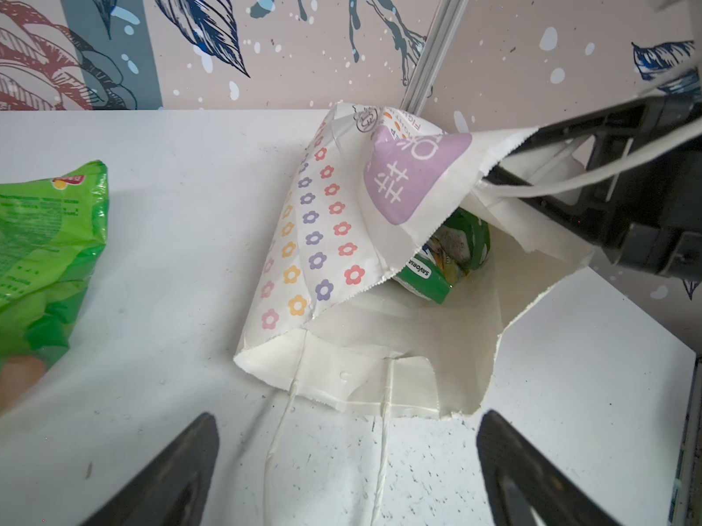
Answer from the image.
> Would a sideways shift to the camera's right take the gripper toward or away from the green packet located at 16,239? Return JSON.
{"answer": "away from"}
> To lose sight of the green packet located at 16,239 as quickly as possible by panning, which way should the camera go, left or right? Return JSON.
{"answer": "right"}
